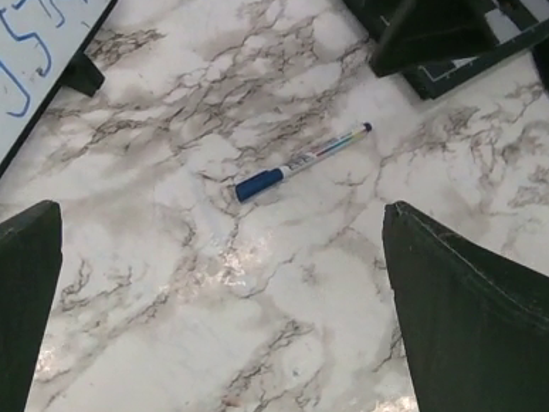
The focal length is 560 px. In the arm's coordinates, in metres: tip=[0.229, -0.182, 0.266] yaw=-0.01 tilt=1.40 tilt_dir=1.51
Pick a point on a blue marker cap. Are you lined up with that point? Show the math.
Blue marker cap: at (267, 178)
Spot straight below the gripper: (137, 357)
Offset right in the image ≈ 0.087 m
Offset up in the image ≈ 0.133 m
Image right, in the arm's axes = (cos(yaw), sin(yaw)) = (cos(-0.01), sin(-0.01)) = (1.000, -0.010)
Image up, in the arm's axes = (-sin(yaw), cos(yaw)) = (0.010, 1.000)
Move = offset right × image right + offset up × image up = 0.087 × (1.000, -0.010) + 0.133 × (0.010, 1.000) = (0.088, 0.132) m
Goal = tip + move = (0.229, -0.182) + (0.088, 0.132) = (0.317, -0.050) m
Distance to move = √(0.088² + 0.132²) = 0.159 m
Lined up (within 0.02 m)? 0.159 ≥ 0.02, so no
